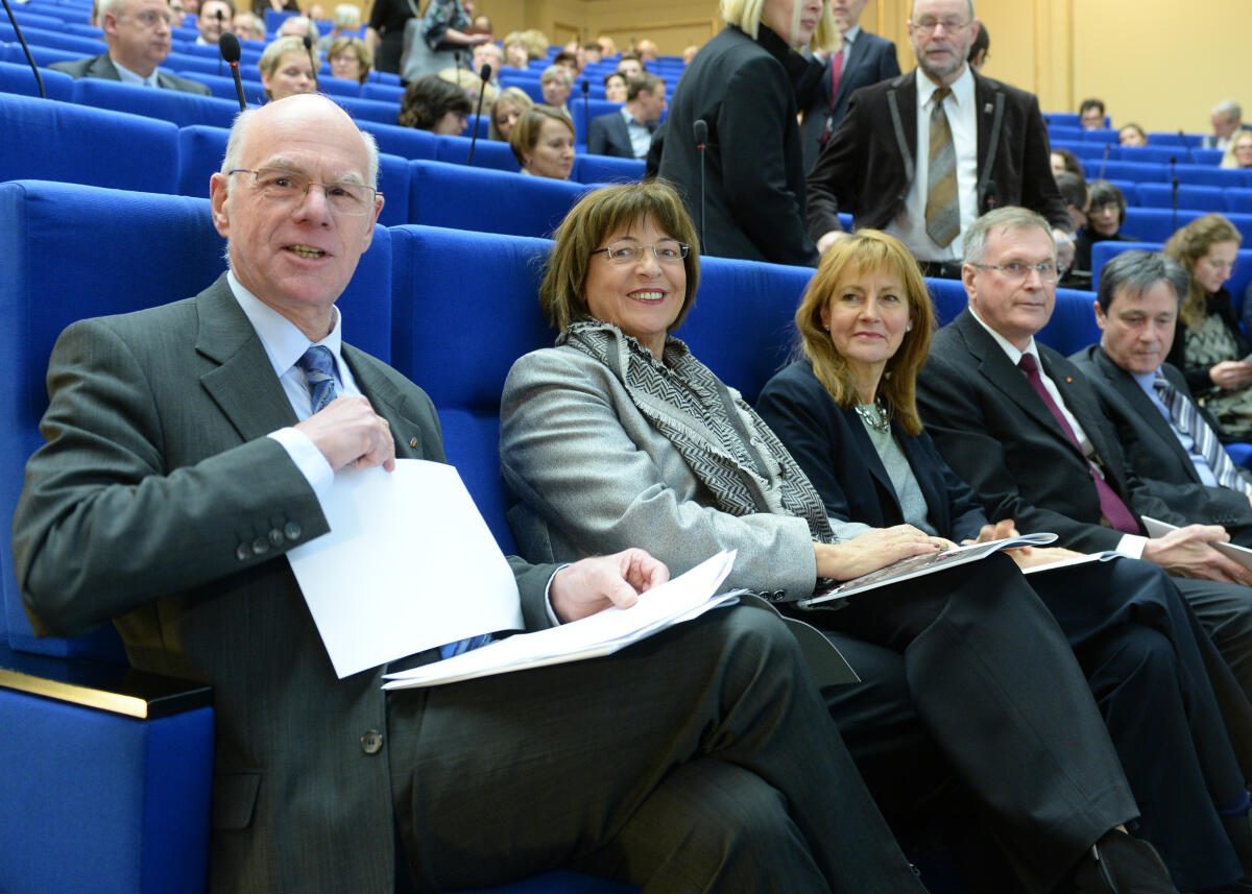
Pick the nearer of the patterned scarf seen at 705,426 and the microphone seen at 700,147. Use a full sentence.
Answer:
When the patterned scarf seen at 705,426 and the microphone seen at 700,147 are compared by distance to the camera, the closer is the patterned scarf.
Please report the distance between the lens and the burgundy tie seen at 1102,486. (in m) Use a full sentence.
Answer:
From the viewpoint of this photo, the burgundy tie seen at 1102,486 is 2.95 m away.
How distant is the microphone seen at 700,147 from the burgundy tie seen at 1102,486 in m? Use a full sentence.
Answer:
A string stretched from the burgundy tie seen at 1102,486 to the microphone seen at 700,147 would measure 0.91 m.
